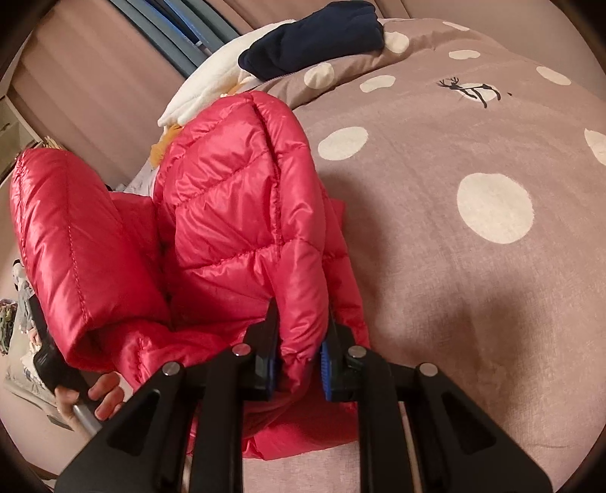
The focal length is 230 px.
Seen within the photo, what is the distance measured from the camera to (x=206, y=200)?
5.20 inches

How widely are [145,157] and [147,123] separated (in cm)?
24.8

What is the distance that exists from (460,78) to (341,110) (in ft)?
0.639

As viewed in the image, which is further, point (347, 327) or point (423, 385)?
point (347, 327)

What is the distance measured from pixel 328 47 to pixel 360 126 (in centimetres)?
25.1

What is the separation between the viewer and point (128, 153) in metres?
1.127

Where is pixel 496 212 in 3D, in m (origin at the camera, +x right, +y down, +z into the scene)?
(0.134, -0.024, 0.119)

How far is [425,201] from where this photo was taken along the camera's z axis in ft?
0.531

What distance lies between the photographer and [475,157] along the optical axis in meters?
0.147

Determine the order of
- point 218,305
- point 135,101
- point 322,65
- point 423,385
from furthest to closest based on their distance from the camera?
point 135,101, point 322,65, point 218,305, point 423,385

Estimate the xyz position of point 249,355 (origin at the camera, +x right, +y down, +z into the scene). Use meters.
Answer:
(-0.018, 0.037, 0.072)

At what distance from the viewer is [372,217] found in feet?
0.604

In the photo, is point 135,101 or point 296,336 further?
point 135,101

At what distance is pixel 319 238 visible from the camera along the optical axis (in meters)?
0.097

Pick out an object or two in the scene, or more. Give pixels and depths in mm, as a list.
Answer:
- dotted bedspread (474, 266): 117 mm
- red puffer jacket (235, 212): 125 mm

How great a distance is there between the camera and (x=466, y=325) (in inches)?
4.13

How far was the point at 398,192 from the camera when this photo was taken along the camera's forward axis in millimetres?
181

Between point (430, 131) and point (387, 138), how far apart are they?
0.049 metres
